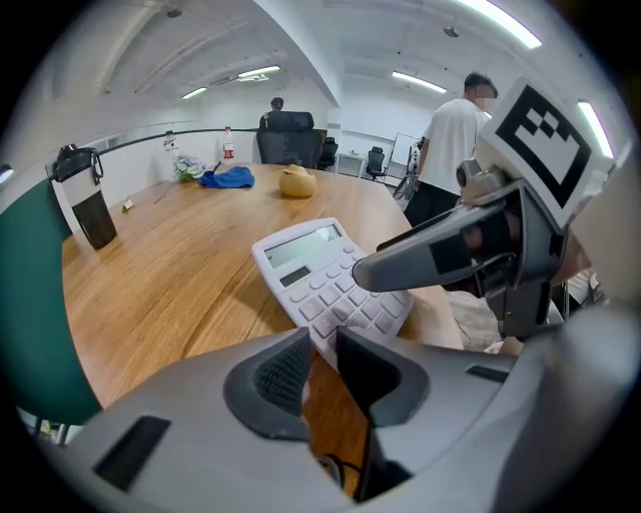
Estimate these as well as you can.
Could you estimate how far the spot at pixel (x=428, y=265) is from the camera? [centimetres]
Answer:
~7.3 cm
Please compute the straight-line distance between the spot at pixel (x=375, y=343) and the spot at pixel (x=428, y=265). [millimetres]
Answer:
~51 mm
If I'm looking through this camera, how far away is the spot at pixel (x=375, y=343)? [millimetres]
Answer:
~69 mm
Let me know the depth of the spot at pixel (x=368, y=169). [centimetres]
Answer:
~394.3 cm
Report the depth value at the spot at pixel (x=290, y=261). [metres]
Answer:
~0.142 m
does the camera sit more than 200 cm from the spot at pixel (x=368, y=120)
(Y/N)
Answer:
Y
